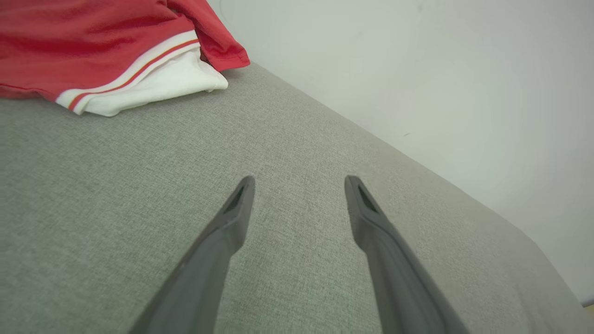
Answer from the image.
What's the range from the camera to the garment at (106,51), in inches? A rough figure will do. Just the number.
8

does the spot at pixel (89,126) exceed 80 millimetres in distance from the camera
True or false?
True

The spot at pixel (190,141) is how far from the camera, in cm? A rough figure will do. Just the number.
19

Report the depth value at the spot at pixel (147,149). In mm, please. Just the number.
172

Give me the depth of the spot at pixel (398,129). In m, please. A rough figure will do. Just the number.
0.61

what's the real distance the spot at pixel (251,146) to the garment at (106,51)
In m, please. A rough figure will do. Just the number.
0.15

